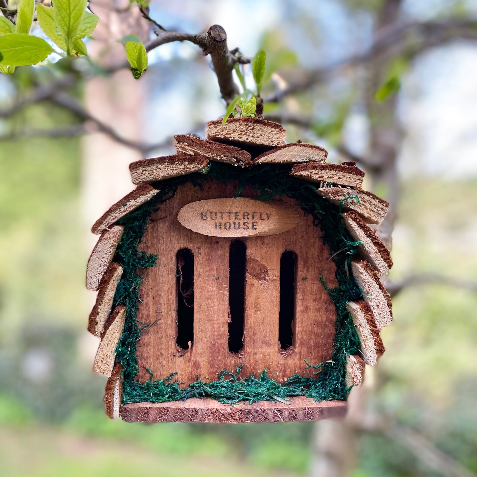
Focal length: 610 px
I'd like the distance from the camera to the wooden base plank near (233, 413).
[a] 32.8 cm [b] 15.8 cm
[a] 32.8 cm

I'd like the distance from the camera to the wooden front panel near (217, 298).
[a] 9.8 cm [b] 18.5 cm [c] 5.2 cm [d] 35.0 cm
[d] 35.0 cm

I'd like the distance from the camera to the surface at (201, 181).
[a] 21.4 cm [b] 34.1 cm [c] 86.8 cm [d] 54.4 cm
[b] 34.1 cm

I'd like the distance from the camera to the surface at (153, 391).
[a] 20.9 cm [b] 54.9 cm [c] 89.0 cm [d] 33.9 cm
[d] 33.9 cm

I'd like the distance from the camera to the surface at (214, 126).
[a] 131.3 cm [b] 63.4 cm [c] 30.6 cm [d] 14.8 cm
[c] 30.6 cm

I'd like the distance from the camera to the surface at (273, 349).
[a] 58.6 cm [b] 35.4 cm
[b] 35.4 cm

